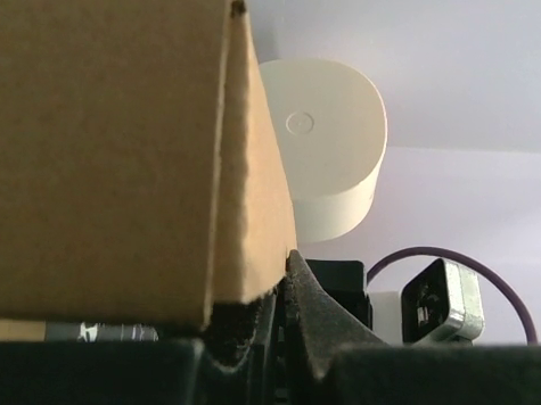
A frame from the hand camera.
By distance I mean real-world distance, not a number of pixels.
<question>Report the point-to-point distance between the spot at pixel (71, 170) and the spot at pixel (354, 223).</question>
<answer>678 millimetres.</answer>
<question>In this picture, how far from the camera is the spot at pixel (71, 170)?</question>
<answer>70 millimetres.</answer>
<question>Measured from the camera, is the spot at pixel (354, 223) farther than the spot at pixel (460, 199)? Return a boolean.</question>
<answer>False</answer>
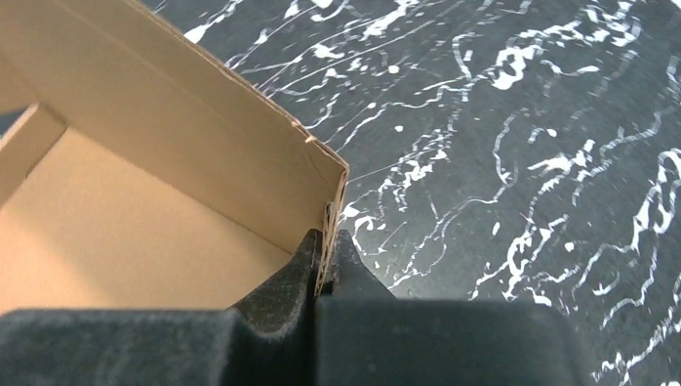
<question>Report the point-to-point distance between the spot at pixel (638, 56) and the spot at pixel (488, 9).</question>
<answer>142 millimetres.</answer>
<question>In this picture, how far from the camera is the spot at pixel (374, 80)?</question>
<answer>323 millimetres.</answer>
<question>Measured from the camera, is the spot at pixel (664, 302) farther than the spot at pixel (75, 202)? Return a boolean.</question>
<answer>True</answer>
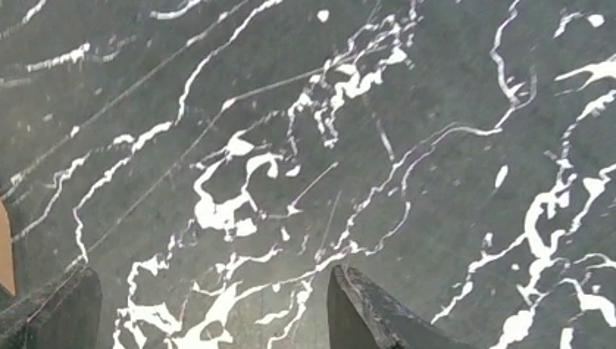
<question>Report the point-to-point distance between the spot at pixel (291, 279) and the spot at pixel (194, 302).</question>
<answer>38 millimetres.</answer>
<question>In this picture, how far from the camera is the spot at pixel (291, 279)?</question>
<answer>242 millimetres.</answer>
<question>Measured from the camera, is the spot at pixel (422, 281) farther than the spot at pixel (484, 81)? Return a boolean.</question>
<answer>False</answer>
